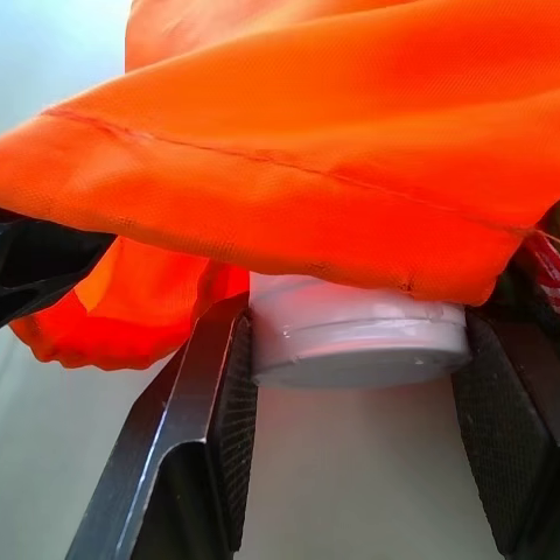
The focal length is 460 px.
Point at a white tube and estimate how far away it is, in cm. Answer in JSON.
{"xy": [348, 331], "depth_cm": 6.6}
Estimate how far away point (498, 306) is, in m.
0.074
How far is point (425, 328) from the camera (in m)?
0.066
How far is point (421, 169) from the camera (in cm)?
6.1
